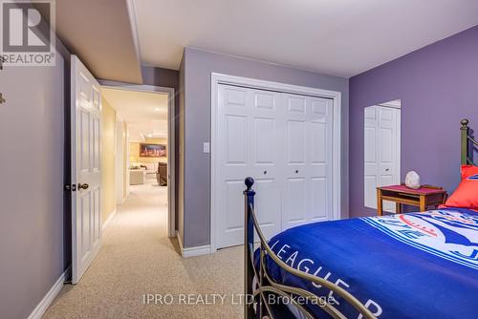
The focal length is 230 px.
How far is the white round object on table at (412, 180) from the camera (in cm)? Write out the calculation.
Edge pixels: (413, 170), (413, 189)
Actual size ≈ 20.1 cm
Size in pixels = 189 − 170 = 19 px
Depth = focal length × actual size / size in pixels = 230 × 20.1 / 19 = 243.3 cm
